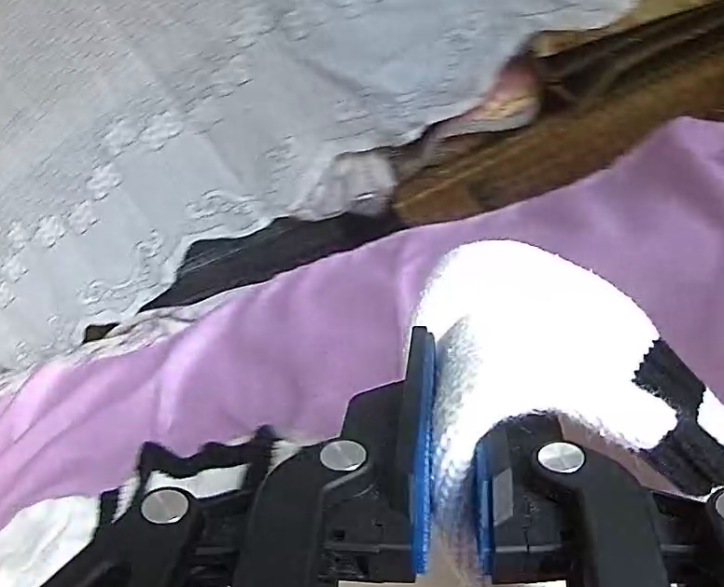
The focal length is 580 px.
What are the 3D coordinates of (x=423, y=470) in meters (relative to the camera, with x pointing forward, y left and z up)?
(0.085, -0.009, -0.027)

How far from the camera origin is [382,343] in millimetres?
368

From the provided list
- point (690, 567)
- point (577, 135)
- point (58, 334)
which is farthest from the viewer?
point (58, 334)

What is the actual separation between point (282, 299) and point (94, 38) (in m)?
0.39

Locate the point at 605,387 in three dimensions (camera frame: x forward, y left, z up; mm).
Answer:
(97, -43, -18)

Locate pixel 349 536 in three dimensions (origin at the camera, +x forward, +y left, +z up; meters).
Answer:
(0.075, 0.003, -0.034)

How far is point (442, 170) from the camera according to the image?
568mm

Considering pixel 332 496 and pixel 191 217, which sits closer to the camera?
pixel 332 496

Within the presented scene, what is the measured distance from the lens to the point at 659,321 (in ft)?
0.84

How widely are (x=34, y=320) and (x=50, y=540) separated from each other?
0.49 meters

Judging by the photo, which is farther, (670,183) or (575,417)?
(670,183)

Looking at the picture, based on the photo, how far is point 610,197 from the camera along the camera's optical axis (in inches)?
13.84

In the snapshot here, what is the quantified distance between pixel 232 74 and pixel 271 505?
558 mm

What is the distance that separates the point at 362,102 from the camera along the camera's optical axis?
53.5 centimetres

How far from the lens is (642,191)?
0.34 meters

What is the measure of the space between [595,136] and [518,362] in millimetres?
465

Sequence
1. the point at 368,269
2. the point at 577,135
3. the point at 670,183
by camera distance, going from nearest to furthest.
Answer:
the point at 670,183 → the point at 368,269 → the point at 577,135

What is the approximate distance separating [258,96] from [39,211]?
361 millimetres

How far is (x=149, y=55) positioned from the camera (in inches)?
22.31

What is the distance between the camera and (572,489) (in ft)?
0.24

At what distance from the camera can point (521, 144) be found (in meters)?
0.53

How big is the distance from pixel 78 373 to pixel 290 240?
11.43 inches

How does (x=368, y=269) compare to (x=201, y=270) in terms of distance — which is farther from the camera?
(x=201, y=270)
